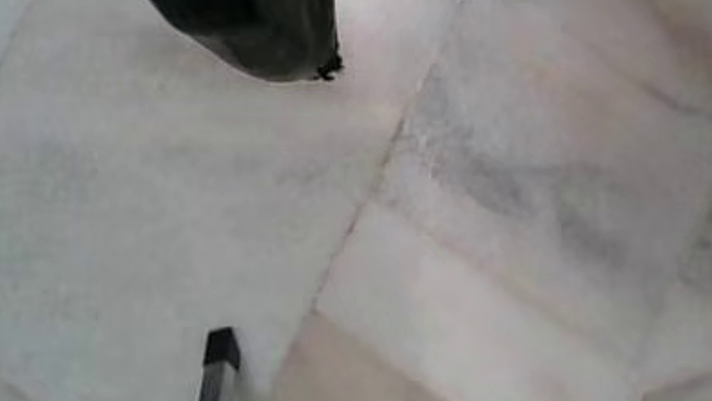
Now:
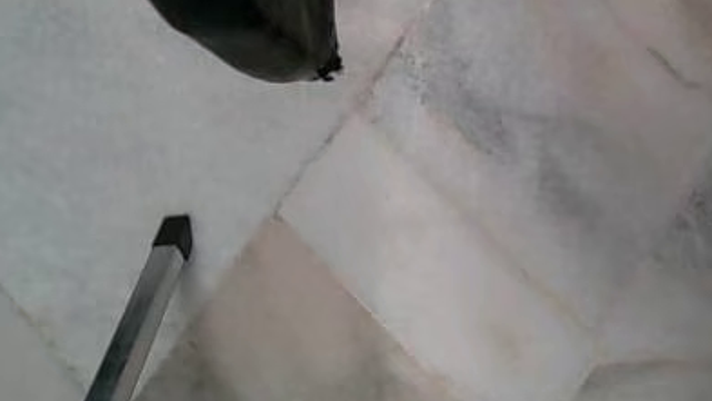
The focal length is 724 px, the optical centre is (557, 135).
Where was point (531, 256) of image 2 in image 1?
[565, 302]
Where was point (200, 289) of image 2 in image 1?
[255, 394]
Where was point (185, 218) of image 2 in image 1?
[228, 331]
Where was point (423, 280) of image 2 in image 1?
[466, 344]
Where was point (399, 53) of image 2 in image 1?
[402, 136]
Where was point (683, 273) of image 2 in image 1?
out of view
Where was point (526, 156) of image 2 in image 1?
[543, 210]
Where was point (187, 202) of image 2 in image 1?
[226, 315]
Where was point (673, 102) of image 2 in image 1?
[675, 131]
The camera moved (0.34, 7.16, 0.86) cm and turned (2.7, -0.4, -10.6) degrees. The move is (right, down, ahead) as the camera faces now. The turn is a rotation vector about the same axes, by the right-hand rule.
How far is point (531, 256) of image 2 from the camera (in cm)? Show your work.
In image 1: (565, 302)
Lens distortion: small
With the camera's turn undone = (565, 302) rotated by (-2.7, 0.4, 10.6) degrees = (536, 337)
Parallax in y = 337 - 256 = 81 px
Pixels from centre = 337 - 135 = 202 px
Depth = (focal length * move down - pixels from centre * move ahead) / parallax = (724 * 7.16 - 202 * 0.86) / 81 = (5183.84 - 173.72) / 81 = 5010.12 / 81 = 61.9 cm
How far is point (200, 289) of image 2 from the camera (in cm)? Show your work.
In image 1: (255, 394)
Lens distortion: small
With the camera's turn undone = (255, 394) rotated by (-2.7, 0.4, 10.6) degrees = (210, 371)
Parallax in y = 371 - 289 = 82 px
Pixels from centre = 371 - 135 = 236 px
Depth = (focal length * move down - pixels from centre * move ahead) / parallax = (724 * 7.16 - 236 * 0.86) / 82 = (5183.84 - 202.96) / 82 = 4980.88 / 82 = 60.7 cm
